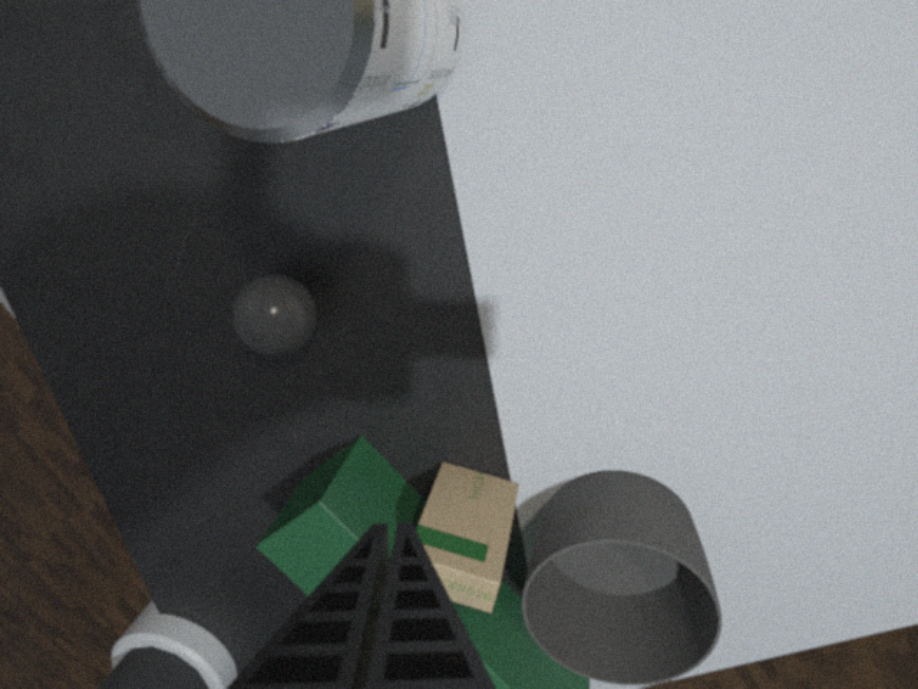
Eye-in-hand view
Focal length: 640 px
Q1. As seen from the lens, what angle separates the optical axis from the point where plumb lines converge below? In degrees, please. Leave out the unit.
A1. 27

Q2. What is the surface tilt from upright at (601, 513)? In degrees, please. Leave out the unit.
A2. 3

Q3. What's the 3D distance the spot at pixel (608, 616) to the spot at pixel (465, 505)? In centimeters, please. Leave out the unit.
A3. 10.6

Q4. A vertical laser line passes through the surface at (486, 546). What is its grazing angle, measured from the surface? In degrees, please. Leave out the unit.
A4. 0

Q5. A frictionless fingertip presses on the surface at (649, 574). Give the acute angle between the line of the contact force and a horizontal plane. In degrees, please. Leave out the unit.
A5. 90

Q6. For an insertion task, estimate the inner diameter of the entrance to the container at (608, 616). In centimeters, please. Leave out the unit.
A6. 8.7

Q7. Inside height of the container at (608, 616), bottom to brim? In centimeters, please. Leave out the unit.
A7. 5.4

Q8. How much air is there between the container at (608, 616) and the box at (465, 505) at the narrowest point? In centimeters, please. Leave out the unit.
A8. 1.3

